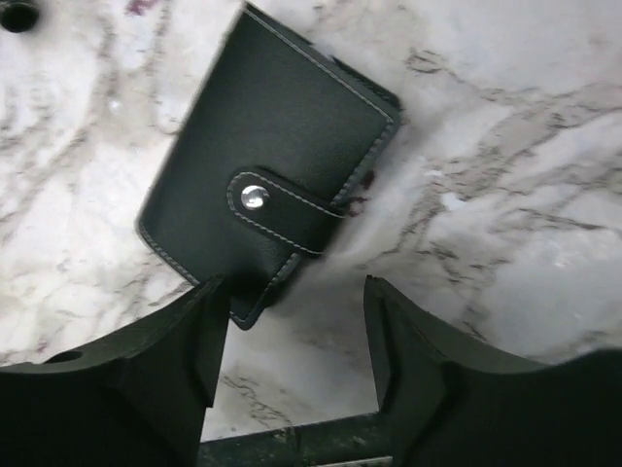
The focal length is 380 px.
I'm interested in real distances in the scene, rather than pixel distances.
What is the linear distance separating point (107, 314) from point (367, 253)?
15.0 centimetres

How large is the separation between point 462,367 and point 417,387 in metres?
0.02

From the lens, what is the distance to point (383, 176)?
0.15 meters

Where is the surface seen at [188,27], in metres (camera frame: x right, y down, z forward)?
(-0.056, -0.093, 0.168)

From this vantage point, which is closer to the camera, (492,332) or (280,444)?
(492,332)

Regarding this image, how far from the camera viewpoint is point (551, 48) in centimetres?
12.3

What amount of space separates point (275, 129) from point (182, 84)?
68 mm

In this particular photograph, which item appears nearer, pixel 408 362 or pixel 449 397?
pixel 449 397

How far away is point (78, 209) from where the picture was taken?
0.20m

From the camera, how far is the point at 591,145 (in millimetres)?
122

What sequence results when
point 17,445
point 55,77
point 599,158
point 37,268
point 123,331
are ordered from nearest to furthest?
point 17,445
point 123,331
point 599,158
point 55,77
point 37,268

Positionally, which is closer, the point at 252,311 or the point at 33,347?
the point at 252,311

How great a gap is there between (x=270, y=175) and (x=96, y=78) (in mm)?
123

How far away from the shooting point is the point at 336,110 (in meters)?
0.13

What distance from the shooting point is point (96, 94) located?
0.19m

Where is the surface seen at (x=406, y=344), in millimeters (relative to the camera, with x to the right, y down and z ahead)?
(23, 26, 94)

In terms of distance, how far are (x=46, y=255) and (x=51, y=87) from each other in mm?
94

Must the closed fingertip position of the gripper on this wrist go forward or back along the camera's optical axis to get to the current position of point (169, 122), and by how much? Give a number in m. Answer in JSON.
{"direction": "forward", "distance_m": 0.028}

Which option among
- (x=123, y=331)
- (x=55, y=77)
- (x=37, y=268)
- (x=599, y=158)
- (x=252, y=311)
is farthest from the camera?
(x=37, y=268)

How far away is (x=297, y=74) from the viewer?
0.13 metres

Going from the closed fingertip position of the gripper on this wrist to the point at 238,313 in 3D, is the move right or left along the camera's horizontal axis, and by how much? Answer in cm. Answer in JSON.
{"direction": "left", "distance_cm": 2.4}

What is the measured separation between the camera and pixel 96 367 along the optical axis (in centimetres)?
6.3

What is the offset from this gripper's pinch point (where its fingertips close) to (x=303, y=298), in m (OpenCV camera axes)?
(0.002, 0.007, 0.016)

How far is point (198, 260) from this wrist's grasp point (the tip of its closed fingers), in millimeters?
42

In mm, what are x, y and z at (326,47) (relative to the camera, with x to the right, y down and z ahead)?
(5, -74, 148)

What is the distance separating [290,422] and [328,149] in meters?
0.12

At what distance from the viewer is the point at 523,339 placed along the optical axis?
137 mm
